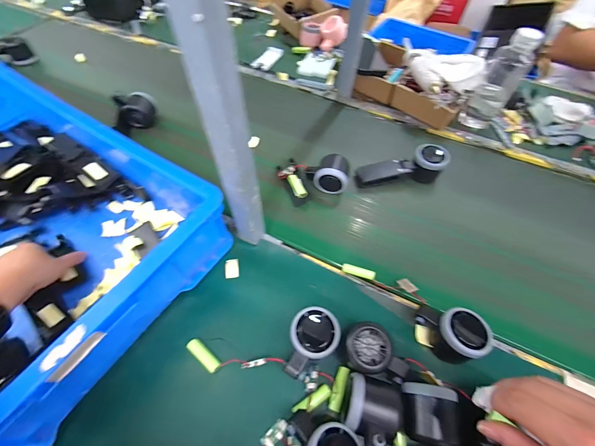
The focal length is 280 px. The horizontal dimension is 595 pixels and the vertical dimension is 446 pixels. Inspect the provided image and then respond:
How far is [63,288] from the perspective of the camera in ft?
1.33

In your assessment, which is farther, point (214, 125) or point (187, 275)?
point (187, 275)

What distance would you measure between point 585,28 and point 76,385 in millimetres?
1368

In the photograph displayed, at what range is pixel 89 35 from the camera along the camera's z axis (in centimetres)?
75.5

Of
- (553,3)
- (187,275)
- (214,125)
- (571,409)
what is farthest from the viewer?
(553,3)

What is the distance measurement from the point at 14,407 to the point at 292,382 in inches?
10.31

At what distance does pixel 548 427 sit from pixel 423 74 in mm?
608

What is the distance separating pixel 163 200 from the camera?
0.48 metres

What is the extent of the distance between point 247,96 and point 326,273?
47.7 centimetres

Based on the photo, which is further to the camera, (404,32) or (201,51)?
(404,32)

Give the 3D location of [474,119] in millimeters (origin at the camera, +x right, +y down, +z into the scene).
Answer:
(407, -238, 635)

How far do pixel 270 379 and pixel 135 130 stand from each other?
59.5 cm

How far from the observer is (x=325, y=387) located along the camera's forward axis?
0.34 meters

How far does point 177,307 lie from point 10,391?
173mm

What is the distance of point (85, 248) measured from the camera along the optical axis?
443 millimetres

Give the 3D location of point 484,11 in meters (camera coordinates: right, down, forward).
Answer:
(1.254, -1.412, 1.851)

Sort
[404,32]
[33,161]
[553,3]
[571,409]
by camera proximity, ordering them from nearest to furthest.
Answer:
1. [571,409]
2. [33,161]
3. [404,32]
4. [553,3]

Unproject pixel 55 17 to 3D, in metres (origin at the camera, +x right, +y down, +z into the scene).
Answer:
(-0.799, -0.680, 0.915)

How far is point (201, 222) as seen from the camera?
0.33 metres

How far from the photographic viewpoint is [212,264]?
0.41 metres

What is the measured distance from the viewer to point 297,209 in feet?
1.70

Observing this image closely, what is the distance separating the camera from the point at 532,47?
504 mm
